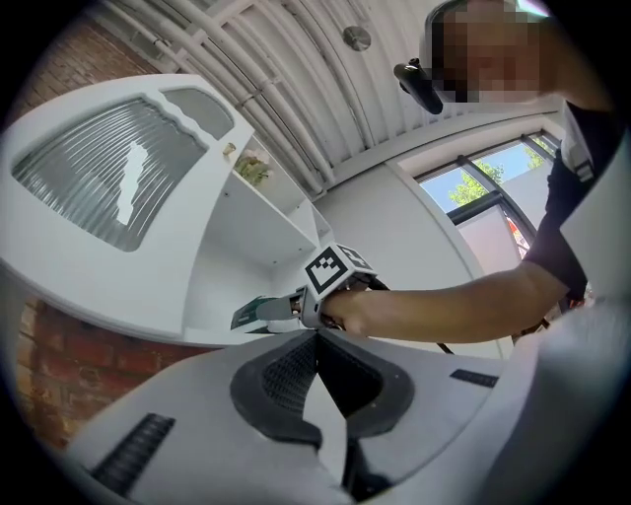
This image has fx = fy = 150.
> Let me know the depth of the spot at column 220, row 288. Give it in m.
0.397 m.
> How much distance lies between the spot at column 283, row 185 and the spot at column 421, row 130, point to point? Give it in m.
1.882 m.
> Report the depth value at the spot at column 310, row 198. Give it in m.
1.516 m.
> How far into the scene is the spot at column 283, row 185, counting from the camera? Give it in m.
0.673 m.
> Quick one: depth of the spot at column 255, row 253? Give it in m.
0.545 m.
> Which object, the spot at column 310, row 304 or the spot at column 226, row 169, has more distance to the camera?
The spot at column 226, row 169.
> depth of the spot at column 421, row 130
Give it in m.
1.244 m.
